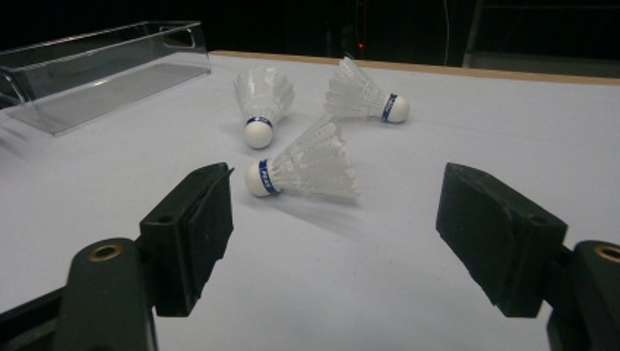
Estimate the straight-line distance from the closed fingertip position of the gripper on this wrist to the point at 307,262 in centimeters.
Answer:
8.4

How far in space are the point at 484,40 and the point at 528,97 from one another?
4.360 feet

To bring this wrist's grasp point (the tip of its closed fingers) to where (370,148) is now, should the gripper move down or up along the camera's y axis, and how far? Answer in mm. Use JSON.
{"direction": "up", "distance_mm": 30}

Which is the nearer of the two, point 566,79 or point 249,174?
point 249,174

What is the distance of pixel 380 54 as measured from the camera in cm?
177.9

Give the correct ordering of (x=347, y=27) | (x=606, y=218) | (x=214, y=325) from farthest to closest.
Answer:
(x=347, y=27)
(x=606, y=218)
(x=214, y=325)

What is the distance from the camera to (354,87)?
0.306 m

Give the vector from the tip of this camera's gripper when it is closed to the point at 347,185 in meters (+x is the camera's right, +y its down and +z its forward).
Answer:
(0.016, 0.000, 0.096)

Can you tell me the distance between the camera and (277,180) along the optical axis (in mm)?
221

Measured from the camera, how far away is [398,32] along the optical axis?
1645 millimetres

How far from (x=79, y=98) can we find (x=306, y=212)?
1.092ft

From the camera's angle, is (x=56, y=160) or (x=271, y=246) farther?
(x=56, y=160)

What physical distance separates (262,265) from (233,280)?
0.018 m

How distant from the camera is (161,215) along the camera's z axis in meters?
0.068

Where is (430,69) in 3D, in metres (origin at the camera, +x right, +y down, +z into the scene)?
(0.175, -0.153, 0.457)

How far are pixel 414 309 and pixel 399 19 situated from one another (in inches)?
68.42

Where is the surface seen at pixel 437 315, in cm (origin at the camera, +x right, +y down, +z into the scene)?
(6.1, 6.6, 15.0)

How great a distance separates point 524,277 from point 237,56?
62.3 centimetres

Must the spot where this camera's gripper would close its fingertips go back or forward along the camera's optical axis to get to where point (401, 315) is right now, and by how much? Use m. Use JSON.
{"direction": "forward", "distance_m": 0.039}

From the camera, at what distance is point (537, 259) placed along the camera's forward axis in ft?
0.225

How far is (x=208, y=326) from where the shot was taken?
156 millimetres

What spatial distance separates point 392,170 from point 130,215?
0.201 m

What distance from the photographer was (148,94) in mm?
445

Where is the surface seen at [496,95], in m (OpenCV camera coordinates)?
(0.206, -0.088, 0.348)

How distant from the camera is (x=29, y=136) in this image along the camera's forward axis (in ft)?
1.212

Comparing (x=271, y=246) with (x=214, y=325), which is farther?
(x=271, y=246)

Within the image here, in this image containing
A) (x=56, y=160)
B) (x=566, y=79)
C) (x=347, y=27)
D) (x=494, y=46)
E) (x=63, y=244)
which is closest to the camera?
(x=63, y=244)
